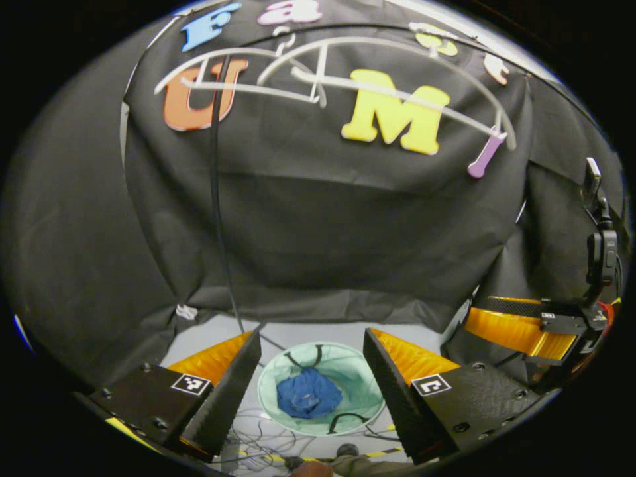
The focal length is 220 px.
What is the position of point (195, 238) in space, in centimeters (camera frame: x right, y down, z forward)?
(-52.6, -0.1, 80.4)

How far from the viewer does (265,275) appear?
0.911 meters

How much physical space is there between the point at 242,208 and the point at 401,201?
55.5 cm

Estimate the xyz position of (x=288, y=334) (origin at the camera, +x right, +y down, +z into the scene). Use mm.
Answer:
(-156, 583, 1014)

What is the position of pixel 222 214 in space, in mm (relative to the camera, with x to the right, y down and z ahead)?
(-347, -102, 715)

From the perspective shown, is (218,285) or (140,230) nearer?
(140,230)

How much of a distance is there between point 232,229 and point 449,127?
34.86 inches

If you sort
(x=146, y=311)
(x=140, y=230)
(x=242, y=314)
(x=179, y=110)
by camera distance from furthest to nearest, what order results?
(x=242, y=314) → (x=146, y=311) → (x=140, y=230) → (x=179, y=110)

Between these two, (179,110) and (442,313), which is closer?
(179,110)

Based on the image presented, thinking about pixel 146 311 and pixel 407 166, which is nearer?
pixel 407 166

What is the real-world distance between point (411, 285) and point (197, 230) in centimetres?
99.8

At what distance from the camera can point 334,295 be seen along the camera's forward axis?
3.183 ft

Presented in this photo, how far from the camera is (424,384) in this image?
6.3 cm

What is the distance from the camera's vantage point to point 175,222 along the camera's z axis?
72.1 centimetres

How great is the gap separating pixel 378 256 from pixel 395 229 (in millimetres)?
151

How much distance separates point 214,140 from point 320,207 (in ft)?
1.384

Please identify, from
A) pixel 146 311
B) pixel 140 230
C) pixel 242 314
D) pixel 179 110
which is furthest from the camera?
pixel 242 314

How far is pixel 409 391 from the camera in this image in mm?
64

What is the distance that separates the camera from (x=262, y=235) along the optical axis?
0.778m

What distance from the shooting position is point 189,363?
0.083 meters

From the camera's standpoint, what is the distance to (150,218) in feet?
2.182

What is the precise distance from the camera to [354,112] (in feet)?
1.710

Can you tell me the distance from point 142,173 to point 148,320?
0.851m
